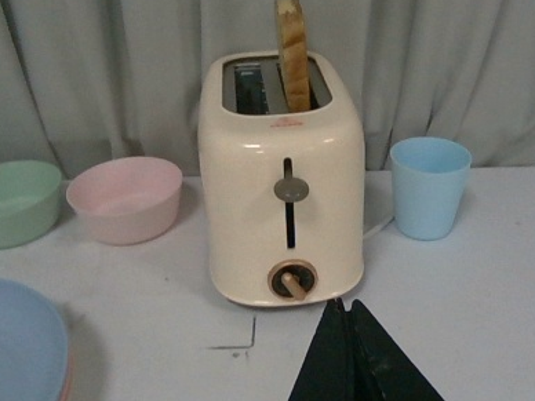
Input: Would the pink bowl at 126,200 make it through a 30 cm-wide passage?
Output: Yes.
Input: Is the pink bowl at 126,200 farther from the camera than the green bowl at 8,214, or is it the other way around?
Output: That would be the pink bowl.
